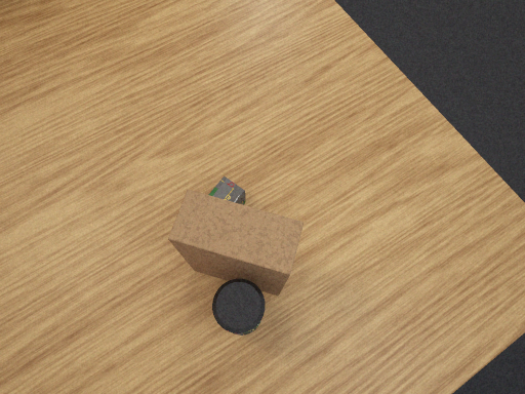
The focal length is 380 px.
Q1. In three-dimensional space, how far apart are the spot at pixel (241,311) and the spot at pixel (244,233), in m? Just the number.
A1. 0.080

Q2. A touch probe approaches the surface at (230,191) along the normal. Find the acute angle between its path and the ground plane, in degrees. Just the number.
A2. 90

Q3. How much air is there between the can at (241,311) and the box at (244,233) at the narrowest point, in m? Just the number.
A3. 0.009

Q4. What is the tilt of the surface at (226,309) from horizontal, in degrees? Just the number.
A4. 0

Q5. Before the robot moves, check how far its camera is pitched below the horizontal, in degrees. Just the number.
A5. 69

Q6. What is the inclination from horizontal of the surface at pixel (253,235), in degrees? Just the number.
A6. 0

